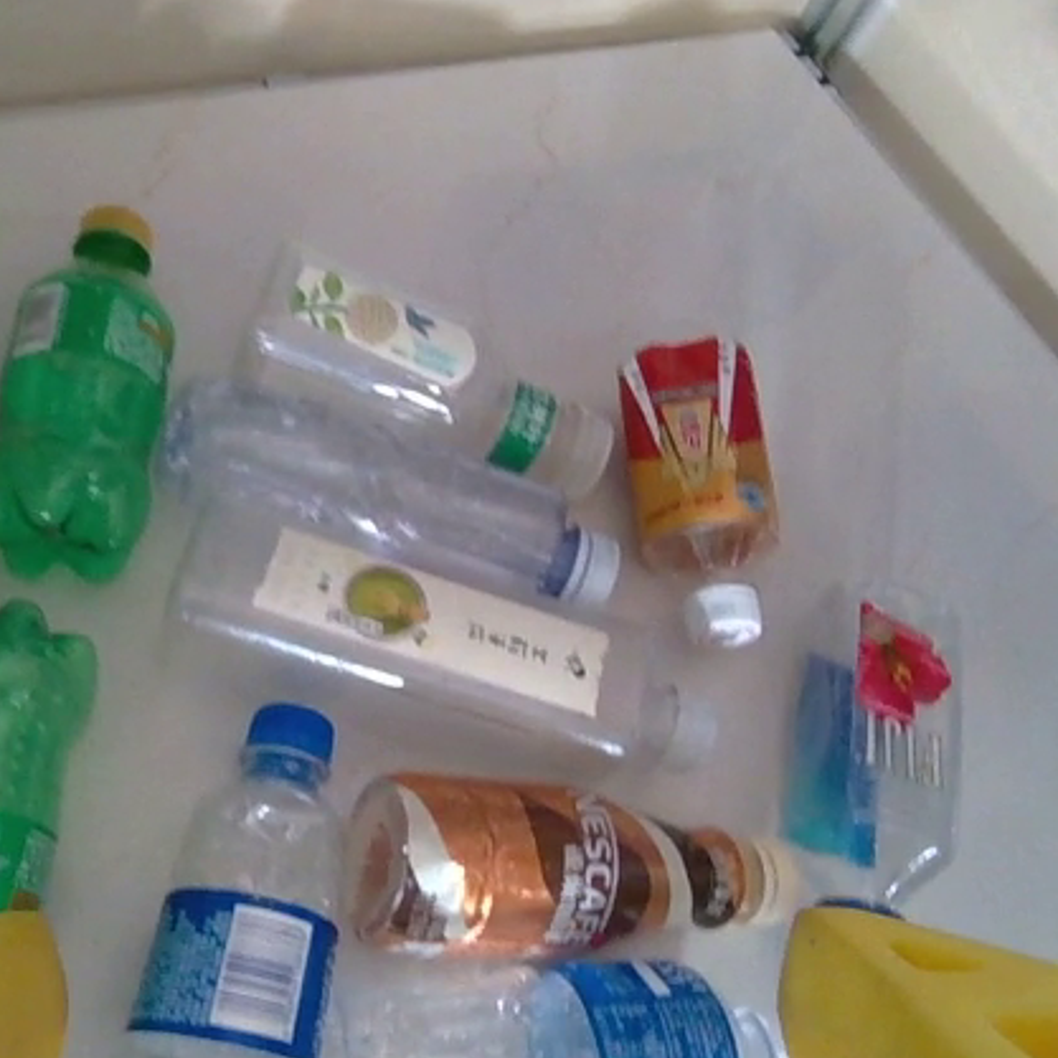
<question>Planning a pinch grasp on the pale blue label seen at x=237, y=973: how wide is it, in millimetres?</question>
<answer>52 mm.</answer>
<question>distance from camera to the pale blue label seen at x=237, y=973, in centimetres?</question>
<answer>27.9 cm.</answer>
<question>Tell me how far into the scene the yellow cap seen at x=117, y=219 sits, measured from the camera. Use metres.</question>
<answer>0.406 m.</answer>
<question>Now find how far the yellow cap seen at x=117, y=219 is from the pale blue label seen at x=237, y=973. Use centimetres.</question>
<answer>29.7 cm.</answer>
